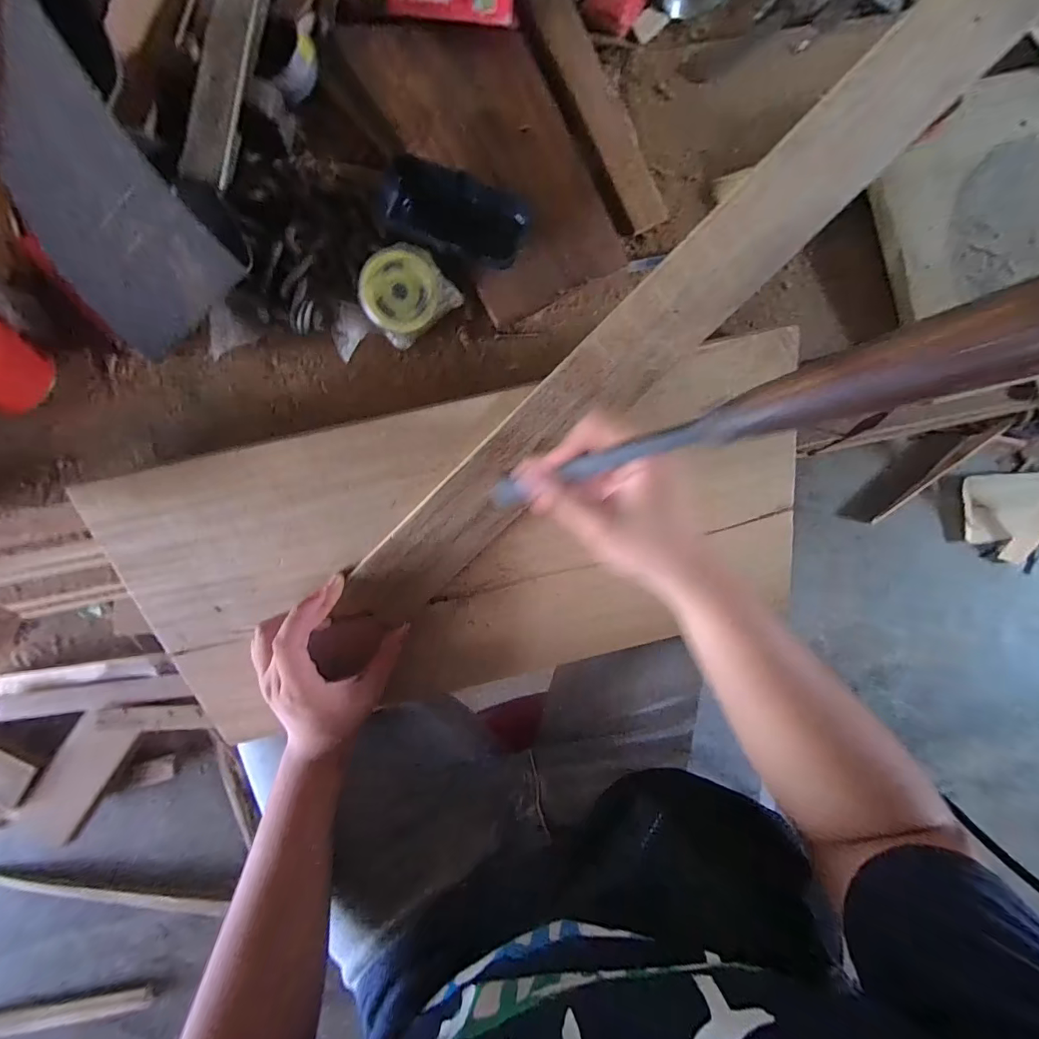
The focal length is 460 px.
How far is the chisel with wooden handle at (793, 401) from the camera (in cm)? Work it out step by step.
Edge pixels: (563, 480), (1038, 302)
True span ≈ 28.4 cm
Span in pixels = √((1038 - 563)² + (480 - 302)²) = 507 px
Depth = focal length · true span / span in pixels = 460 · 28.4 / 507 = 25.8 cm
